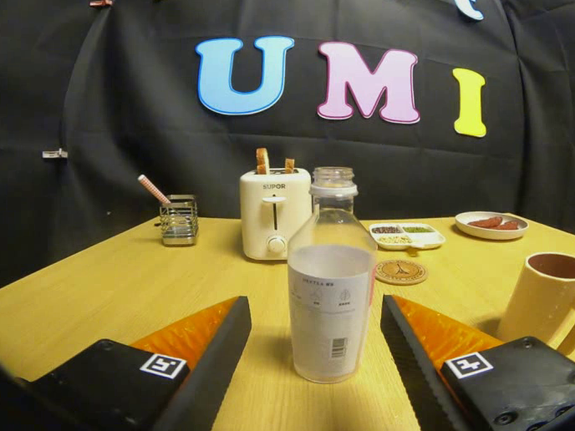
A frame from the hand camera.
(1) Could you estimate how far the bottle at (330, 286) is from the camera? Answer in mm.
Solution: 155
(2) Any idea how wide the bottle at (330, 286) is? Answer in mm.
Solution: 56
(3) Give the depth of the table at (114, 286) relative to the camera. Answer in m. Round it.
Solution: 0.30
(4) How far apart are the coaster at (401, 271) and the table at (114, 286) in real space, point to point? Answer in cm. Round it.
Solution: 45
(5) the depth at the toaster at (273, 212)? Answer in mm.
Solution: 423
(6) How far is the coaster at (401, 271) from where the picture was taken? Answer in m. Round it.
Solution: 0.41
